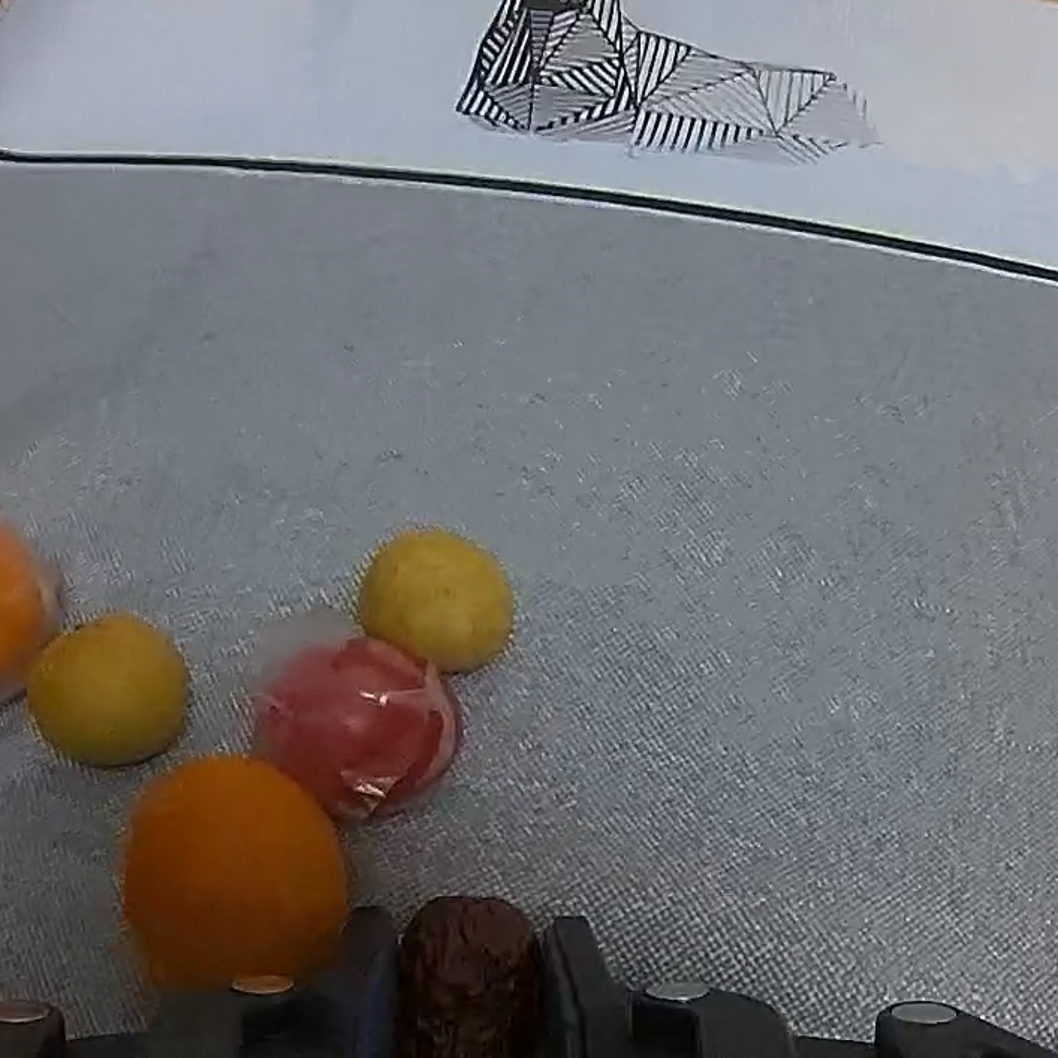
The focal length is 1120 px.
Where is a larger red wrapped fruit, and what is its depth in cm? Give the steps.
Location: (356, 723)
Opposite edges: (286, 663), (433, 784)
Size in pixels = √((433 − 286)² + (784 − 663)²) = 190 px
Real size ≈ 3.1 cm
Distance from the camera = focal length × real size / size in pixels = 1120 × 3.1 / 190 = 18.3 cm
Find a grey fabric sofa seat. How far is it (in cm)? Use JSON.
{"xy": [858, 605], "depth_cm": 20.6}
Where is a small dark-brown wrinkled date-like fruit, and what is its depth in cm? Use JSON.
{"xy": [466, 998], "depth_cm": 13.3}
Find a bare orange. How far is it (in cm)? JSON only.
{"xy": [231, 868], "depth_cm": 15.8}
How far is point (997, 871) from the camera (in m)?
0.173
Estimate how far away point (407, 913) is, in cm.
18.0
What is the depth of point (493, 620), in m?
0.197
